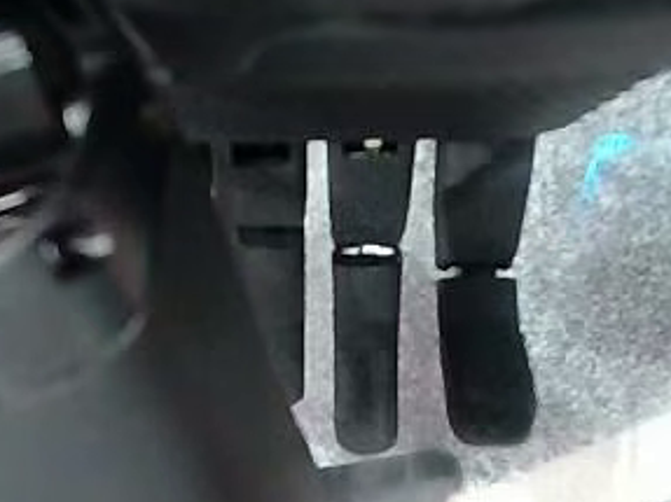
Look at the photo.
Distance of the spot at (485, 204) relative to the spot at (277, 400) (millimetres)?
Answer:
78 millimetres
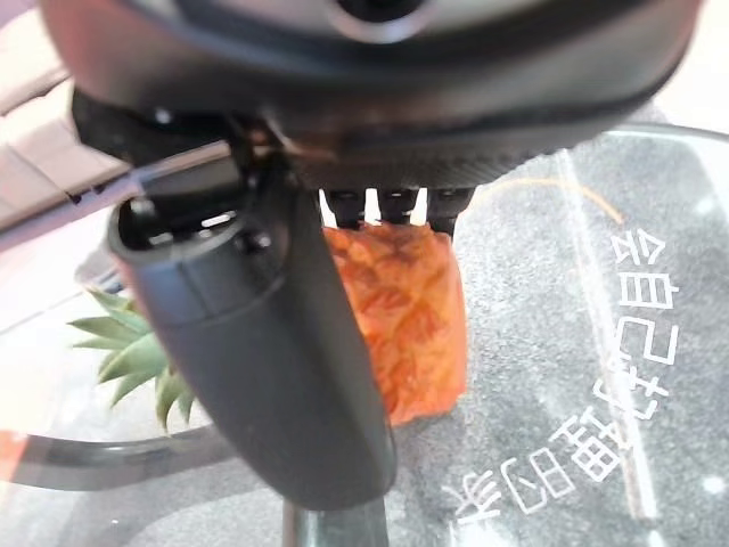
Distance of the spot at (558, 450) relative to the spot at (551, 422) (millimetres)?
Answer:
12 millimetres
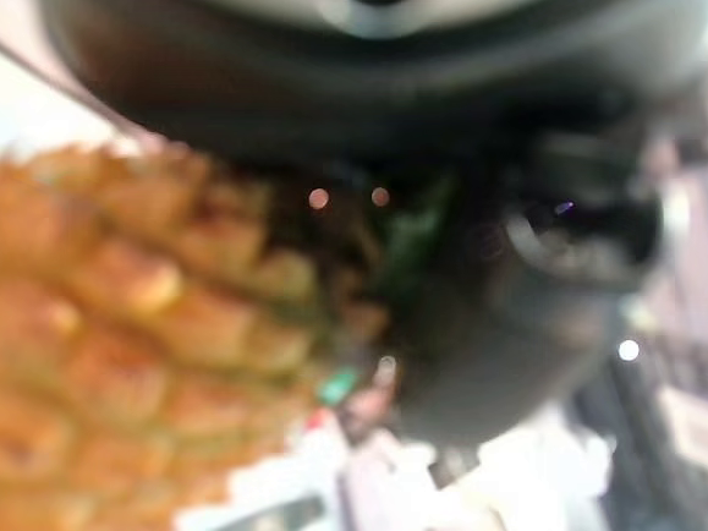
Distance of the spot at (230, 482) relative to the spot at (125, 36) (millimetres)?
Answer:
81 millimetres
